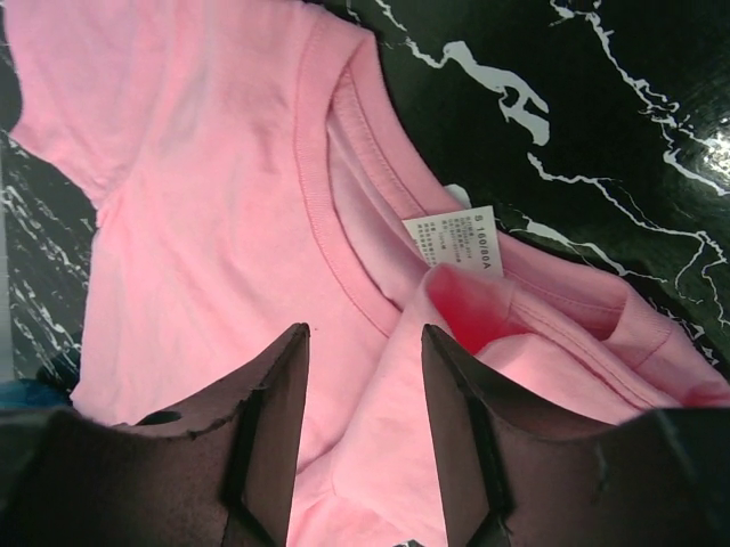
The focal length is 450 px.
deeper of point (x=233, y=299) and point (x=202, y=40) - Point (x=233, y=299).
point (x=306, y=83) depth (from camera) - 8 inches.
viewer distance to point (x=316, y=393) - 11 inches.
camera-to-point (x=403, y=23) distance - 7 inches.
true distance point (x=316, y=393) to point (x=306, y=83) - 7 inches.
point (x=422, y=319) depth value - 7 inches.
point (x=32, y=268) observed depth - 19 inches.
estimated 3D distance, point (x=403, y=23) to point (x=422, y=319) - 5 inches.
